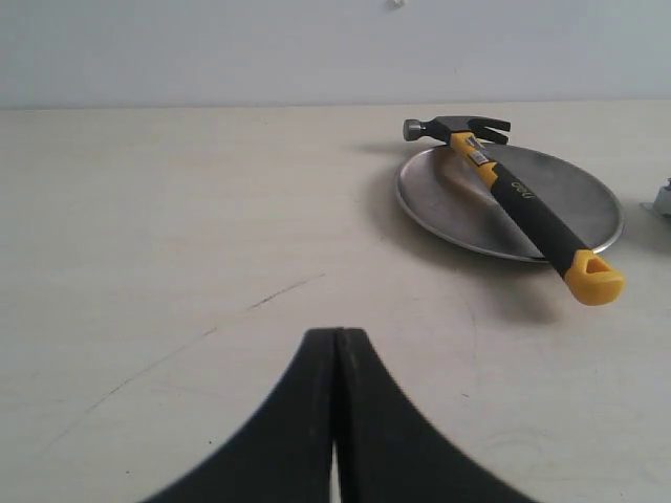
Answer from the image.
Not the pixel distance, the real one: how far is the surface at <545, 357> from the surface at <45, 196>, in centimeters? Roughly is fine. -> Around 44 centimeters, point to point.
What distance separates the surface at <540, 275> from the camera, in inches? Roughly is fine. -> Looks like 16 inches.
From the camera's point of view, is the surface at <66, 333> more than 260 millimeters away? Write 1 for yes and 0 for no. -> 1
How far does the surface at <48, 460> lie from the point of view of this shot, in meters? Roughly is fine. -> That's 0.28 meters.
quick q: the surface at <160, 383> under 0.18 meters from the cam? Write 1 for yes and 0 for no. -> 0
